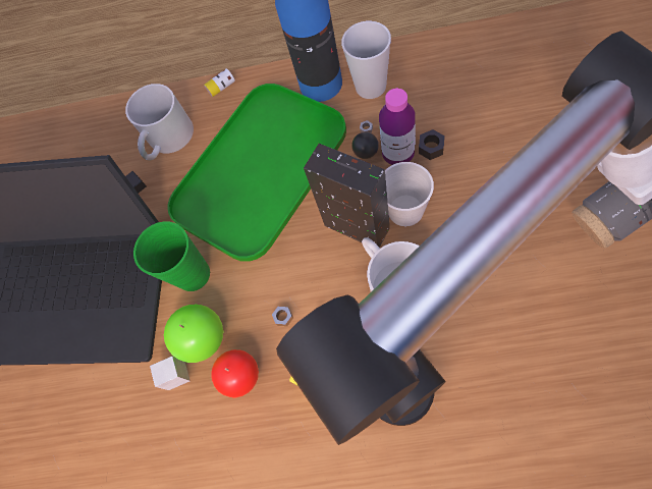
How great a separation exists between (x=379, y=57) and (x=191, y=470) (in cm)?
65.0

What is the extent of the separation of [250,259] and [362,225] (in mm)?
191

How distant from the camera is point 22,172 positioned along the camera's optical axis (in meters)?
0.698

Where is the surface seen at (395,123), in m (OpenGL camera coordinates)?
(0.098, 0.170, -0.725)

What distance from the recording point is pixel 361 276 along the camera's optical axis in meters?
0.761

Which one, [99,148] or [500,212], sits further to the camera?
[99,148]

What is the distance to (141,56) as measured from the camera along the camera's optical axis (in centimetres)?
196.2

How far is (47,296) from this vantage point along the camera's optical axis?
81.2 cm

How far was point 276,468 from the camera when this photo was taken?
679 millimetres

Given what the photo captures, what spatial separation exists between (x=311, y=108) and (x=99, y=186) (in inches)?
14.53

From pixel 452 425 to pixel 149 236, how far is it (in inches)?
19.04

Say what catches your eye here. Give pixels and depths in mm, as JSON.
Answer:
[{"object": "block", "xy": [169, 373], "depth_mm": 703}, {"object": "bottle", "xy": [397, 127], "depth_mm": 729}, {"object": "cup", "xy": [367, 46], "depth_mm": 841}, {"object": "nut", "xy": [434, 139], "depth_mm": 819}]

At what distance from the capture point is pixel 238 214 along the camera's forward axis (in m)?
0.828

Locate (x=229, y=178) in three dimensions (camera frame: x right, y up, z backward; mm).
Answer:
(-160, 109, -856)

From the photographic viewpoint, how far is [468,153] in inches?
31.93

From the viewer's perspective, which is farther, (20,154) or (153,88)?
(20,154)

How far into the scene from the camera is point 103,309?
2.593ft
